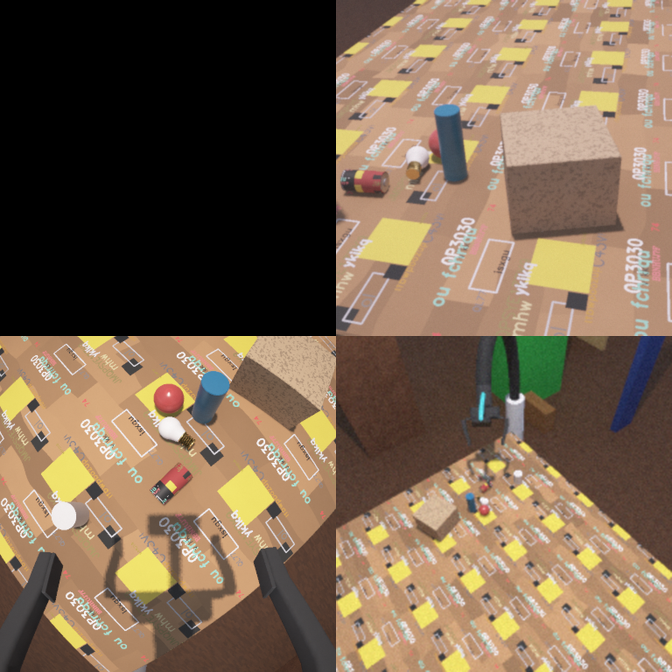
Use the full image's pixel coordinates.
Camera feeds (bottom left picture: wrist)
Q: What's the length of the vector from the battery at <171, 483> to the ball at <169, 398>?
A: 10.4 cm.
Q: How much is the distance from the bulb at <175, 431> to the point at <217, 612>?
A: 25.1 cm.
Q: Find the distance between the box at <285, 377> and the cylinder at <69, 514>.
A: 29.5 cm.
